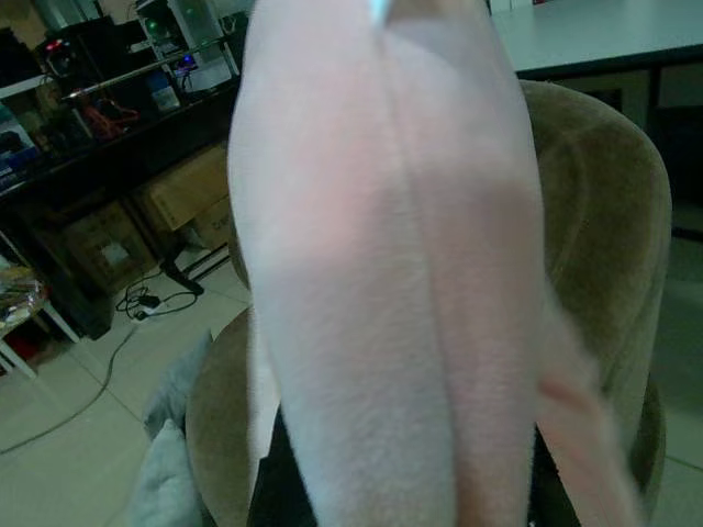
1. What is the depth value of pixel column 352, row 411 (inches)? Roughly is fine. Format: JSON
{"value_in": 3}
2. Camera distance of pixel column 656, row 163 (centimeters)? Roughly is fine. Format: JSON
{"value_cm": 45}
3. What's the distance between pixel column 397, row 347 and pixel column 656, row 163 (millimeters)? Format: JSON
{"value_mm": 509}
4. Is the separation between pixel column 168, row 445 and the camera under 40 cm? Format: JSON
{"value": false}
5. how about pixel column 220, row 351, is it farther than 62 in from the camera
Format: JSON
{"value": false}
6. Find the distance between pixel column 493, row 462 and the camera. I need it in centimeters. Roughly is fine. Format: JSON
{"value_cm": 7}
